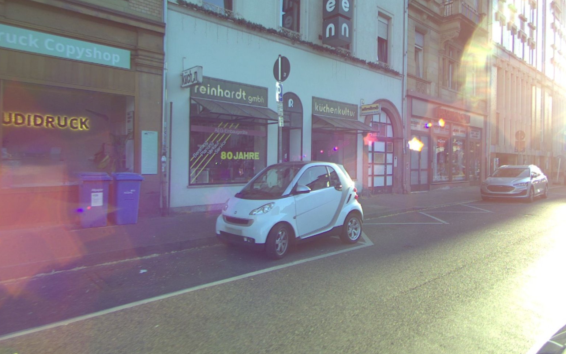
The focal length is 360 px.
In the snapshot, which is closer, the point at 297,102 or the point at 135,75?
the point at 135,75

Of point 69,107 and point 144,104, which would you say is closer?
point 144,104

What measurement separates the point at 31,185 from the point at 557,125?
4302 centimetres

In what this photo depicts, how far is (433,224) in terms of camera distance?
9121mm

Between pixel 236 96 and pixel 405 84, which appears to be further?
pixel 405 84

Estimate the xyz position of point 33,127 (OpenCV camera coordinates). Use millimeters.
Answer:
(-6940, -1322, 9735)

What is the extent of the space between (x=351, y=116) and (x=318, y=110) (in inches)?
74.2

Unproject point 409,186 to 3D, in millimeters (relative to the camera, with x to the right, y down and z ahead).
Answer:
(5728, 400, 16826)

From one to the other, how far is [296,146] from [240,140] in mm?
5542

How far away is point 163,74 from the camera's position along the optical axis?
28.5ft

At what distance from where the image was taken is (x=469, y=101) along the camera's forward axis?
21.9 meters

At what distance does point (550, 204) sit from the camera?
1367cm

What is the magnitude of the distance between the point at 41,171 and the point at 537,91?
36.8 metres

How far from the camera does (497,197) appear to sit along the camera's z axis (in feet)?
54.5

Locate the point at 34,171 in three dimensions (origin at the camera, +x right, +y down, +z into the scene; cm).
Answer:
(-551, -11, 783)

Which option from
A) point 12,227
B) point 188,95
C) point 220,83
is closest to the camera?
point 12,227

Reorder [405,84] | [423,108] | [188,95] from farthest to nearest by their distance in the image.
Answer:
[423,108] → [405,84] → [188,95]

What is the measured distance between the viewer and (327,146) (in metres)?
15.3

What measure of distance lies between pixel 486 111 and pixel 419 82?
8.16m

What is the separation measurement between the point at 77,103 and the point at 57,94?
21.8 inches

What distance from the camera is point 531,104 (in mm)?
30653

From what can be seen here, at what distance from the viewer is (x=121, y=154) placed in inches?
365

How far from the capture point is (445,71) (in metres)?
20.0
